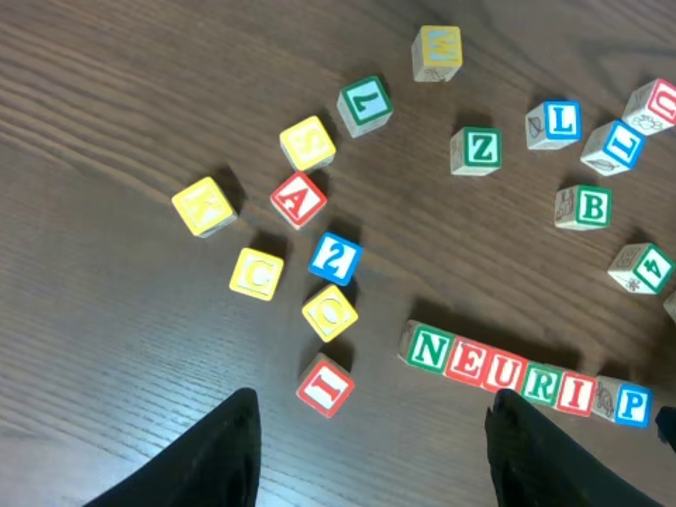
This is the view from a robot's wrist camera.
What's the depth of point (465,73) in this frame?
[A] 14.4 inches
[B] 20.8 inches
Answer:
[A]
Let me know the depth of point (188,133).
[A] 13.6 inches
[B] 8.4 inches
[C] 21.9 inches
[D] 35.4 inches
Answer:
[A]
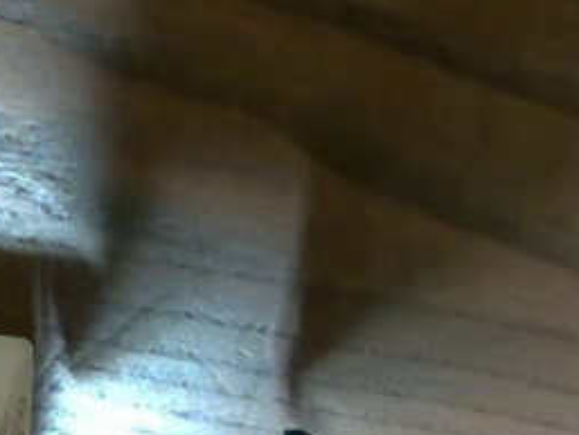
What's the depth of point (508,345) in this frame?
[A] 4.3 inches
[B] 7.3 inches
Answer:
[A]
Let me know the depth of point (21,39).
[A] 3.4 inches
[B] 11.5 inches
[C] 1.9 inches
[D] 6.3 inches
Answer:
[A]
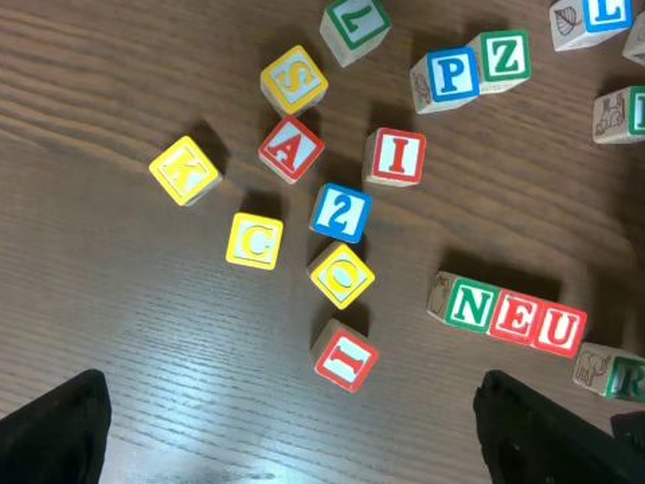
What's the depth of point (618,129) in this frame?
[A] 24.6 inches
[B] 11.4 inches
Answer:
[B]
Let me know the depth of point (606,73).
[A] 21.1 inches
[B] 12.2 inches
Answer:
[B]
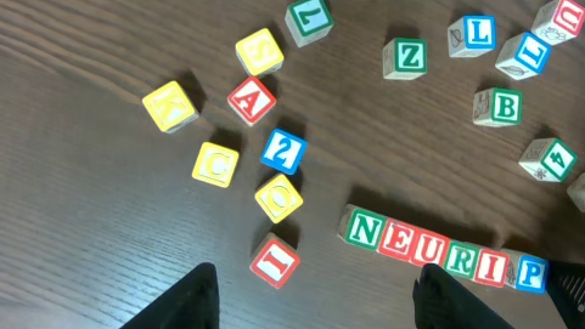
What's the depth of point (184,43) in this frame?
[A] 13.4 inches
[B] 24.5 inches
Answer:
[A]
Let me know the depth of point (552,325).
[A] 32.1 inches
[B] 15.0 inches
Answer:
[B]
